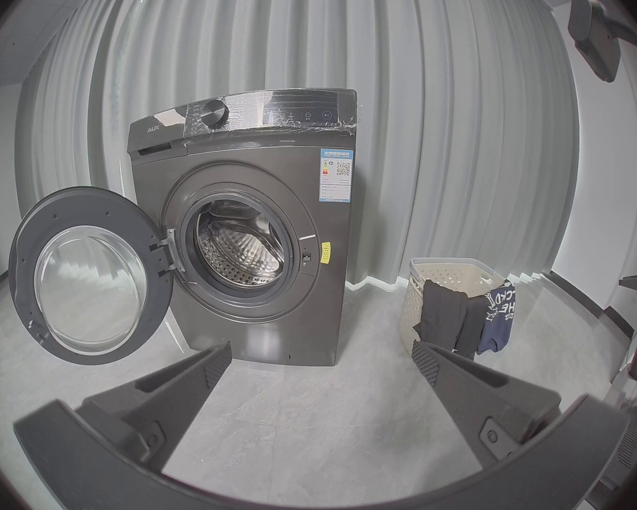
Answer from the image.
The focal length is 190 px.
I need to know: is pixel x=359, y=252 over 2 m from the camera? Nope
How far into the scene is pixel x=326, y=385, counting from the camera, in metres? 0.60 m
Which is nearer to the camera, would you say: the steel drum at x=241, y=243 or pixel x=451, y=295? Pixel x=451, y=295
More than 0.4 m between the camera and pixel x=433, y=272? Yep
